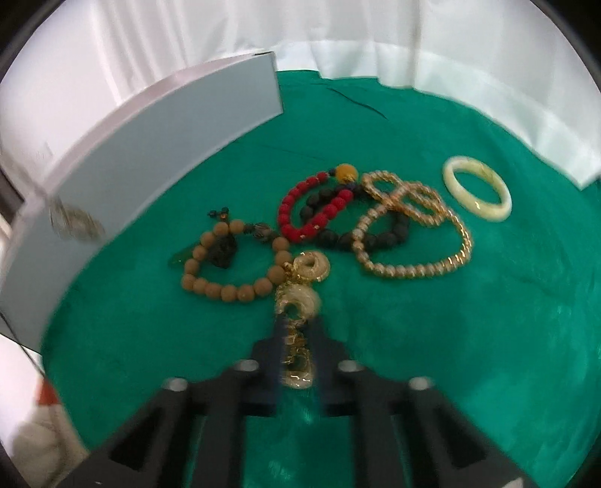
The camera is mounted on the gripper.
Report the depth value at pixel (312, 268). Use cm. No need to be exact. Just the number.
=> 13
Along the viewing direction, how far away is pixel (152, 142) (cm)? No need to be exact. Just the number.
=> 17
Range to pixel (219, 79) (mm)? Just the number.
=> 183
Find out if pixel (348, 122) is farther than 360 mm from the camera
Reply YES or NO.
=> NO
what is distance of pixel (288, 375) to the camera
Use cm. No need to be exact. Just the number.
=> 10
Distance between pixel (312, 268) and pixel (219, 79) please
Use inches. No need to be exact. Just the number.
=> 9
